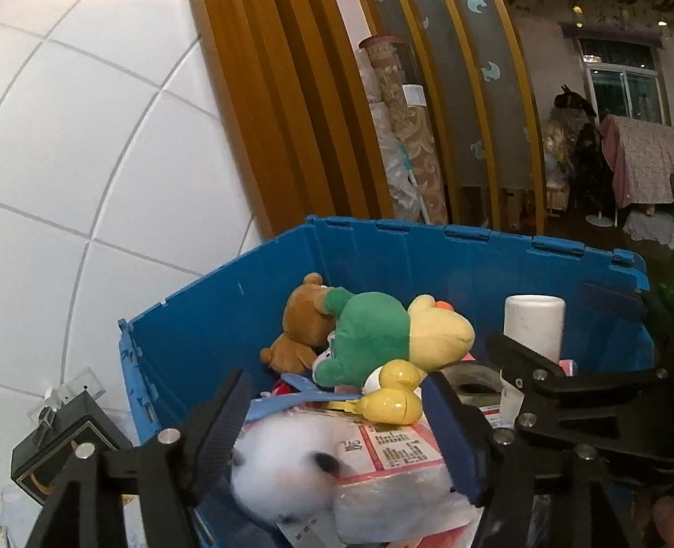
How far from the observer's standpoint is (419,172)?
1123mm

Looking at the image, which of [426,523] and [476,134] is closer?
[426,523]

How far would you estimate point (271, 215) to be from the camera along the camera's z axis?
0.794 metres

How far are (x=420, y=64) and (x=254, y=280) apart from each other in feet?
3.889

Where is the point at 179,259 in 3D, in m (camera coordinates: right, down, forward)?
(-0.404, -0.041, 0.726)

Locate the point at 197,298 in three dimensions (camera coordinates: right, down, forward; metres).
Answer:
(-0.229, 0.038, 0.473)

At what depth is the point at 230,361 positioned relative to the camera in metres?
0.513

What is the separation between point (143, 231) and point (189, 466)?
74.2 centimetres

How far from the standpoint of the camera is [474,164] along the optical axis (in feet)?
4.060

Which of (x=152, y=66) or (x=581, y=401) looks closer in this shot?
(x=581, y=401)

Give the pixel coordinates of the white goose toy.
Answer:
(290, 477)

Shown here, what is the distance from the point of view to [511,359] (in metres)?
0.133

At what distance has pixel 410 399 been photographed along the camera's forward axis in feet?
0.719

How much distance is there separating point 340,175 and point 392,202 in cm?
26.7

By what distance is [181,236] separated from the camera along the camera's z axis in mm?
722

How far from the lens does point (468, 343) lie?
32.7cm

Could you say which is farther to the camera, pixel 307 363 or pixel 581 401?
pixel 307 363

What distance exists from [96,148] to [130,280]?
33.8 centimetres
